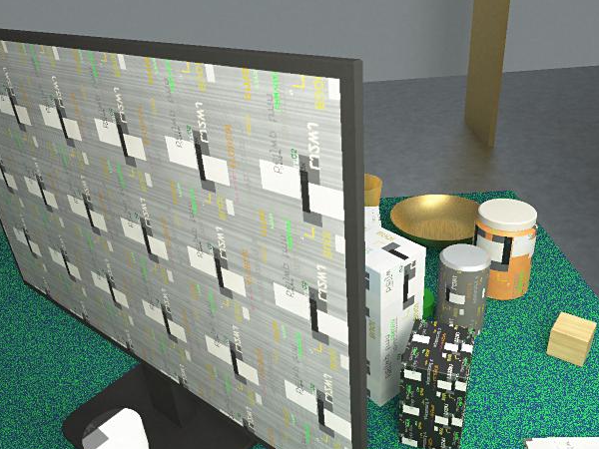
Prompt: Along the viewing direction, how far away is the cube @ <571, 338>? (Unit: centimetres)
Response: around 68.2cm

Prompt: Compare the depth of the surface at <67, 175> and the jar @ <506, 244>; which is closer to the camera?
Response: the surface at <67, 175>

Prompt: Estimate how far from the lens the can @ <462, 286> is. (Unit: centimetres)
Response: around 70.3cm

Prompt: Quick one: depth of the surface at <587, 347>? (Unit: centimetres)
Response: around 68.0cm

